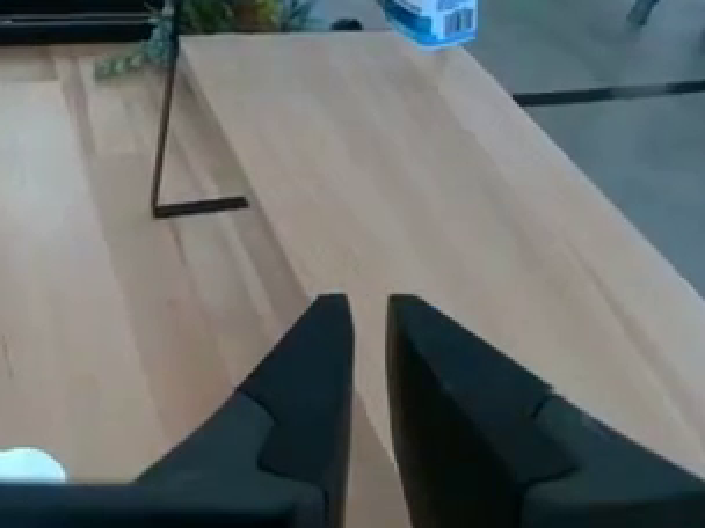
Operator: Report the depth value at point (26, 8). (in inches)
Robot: Around 26.2in.
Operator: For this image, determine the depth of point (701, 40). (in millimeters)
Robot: I'd say 3328mm.
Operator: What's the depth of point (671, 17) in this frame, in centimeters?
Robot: 344.4cm, roughly.
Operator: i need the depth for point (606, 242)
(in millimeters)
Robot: Around 393mm.
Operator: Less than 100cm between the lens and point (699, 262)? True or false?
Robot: False
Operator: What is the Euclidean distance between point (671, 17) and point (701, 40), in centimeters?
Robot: ~20.0cm
